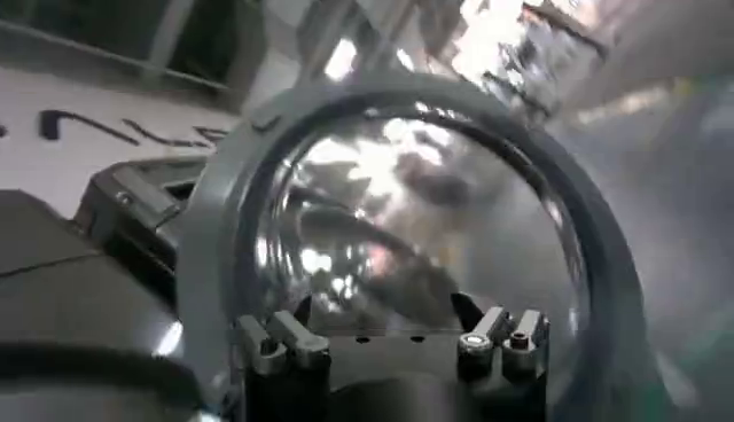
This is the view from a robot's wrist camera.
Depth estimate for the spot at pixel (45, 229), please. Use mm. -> around 403 millimetres
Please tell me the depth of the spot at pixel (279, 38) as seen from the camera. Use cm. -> around 518.4 centimetres
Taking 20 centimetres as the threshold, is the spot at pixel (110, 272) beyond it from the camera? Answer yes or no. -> yes
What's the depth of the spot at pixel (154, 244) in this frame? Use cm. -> around 51.9 centimetres
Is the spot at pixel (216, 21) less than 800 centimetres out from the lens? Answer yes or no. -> yes
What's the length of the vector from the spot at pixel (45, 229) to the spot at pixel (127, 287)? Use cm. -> around 10.7 centimetres
